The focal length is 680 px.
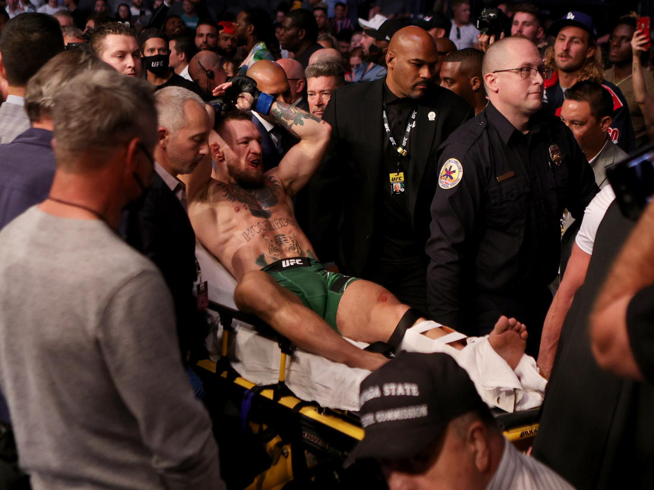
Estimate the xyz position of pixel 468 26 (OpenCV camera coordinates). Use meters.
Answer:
(1.98, -3.04, 9.41)

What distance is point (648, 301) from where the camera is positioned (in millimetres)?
1104

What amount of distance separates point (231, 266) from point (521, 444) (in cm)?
192

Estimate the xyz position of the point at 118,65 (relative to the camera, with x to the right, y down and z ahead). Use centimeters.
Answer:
(-126, -109, 412)

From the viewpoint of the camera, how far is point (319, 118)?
13.9 feet

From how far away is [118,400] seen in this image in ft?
4.88

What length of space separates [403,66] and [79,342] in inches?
127

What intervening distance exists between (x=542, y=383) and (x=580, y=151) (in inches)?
52.8

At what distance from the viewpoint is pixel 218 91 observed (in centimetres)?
407

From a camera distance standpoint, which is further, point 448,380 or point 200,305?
point 200,305

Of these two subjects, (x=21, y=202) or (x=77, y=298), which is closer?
(x=77, y=298)

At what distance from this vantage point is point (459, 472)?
4.66 ft

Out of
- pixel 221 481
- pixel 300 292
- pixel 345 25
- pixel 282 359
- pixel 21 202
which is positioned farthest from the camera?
pixel 345 25

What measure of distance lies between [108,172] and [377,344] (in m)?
1.96

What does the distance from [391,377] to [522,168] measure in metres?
2.07

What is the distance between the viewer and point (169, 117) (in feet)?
10.6

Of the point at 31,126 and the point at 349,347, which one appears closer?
the point at 31,126

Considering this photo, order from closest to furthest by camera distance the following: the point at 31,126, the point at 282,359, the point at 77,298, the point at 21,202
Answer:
the point at 77,298
the point at 21,202
the point at 31,126
the point at 282,359

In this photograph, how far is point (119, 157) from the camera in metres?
1.50

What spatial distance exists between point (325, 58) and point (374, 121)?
77.1 inches

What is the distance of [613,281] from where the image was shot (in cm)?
112

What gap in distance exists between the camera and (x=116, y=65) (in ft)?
13.5

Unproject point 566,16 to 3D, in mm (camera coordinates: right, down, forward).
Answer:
(1954, -1867, 5508)
